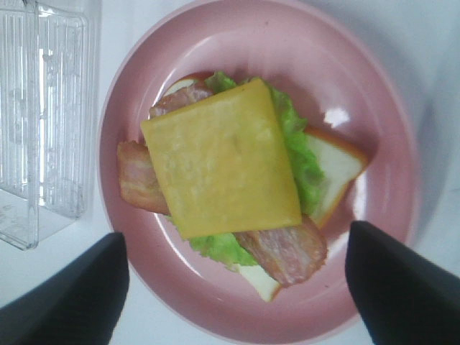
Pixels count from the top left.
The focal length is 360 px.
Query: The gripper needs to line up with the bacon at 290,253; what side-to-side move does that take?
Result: From here, 3.4 centimetres to the right.
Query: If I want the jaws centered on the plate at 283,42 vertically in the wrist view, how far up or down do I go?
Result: Offset is 6.1 centimetres up.
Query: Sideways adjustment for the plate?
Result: For the plate: 3.2 centimetres to the right.
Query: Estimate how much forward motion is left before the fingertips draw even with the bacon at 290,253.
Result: 6.3 centimetres or so.
